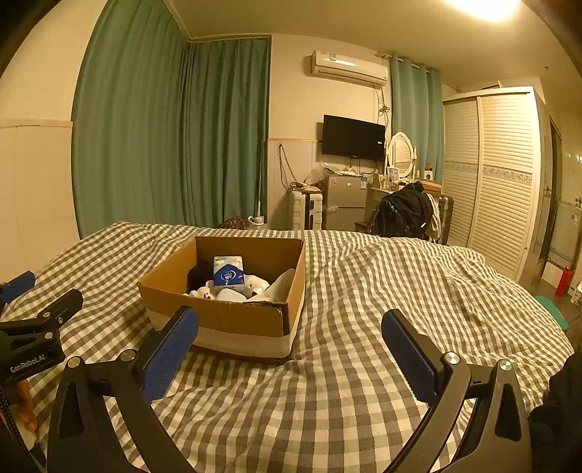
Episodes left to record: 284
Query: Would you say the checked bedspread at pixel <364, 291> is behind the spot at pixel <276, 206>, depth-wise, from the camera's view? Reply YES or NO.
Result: NO
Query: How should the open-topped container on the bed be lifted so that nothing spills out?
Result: Support it from both sides and keep it level, with the open top facing up.
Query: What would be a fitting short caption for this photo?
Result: A bedroom seen past robot grippers
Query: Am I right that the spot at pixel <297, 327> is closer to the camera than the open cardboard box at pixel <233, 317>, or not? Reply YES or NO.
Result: NO
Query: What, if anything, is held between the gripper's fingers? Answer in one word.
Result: Nothing
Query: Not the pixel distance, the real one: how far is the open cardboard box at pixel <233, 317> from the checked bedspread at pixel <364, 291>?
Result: Roughly 20.3 cm
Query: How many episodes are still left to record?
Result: There are 284 episodes left to record.
